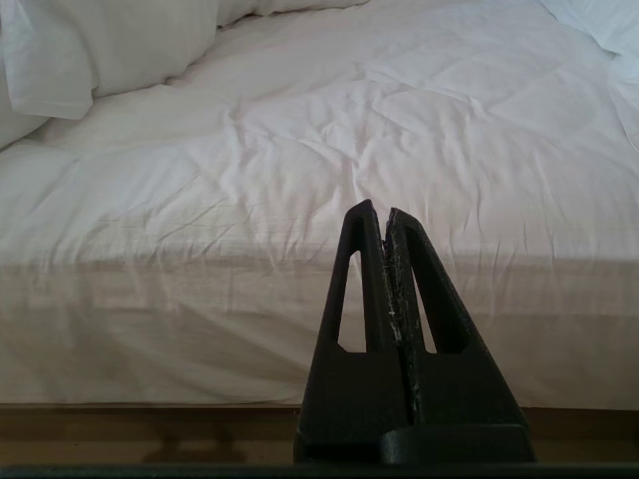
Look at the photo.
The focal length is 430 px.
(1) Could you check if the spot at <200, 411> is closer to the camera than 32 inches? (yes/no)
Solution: Yes.
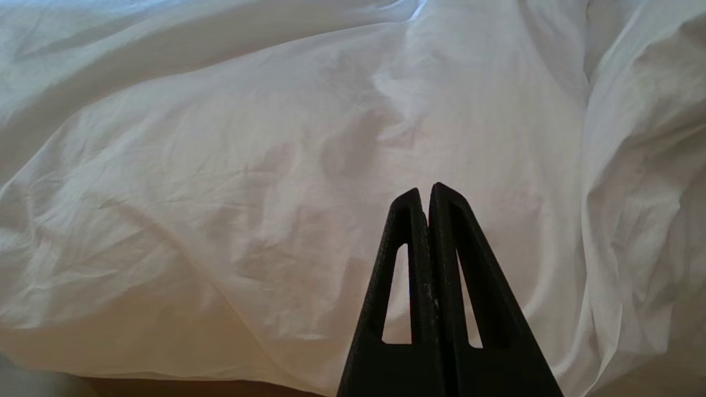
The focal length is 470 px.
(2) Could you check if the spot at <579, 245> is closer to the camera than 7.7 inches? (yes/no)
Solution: No.
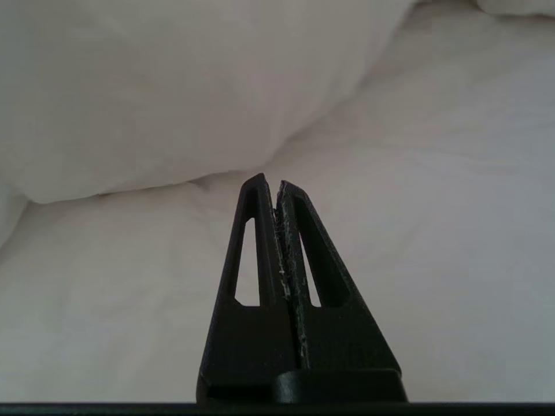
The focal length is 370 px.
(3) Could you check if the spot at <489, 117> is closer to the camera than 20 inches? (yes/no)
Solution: Yes.
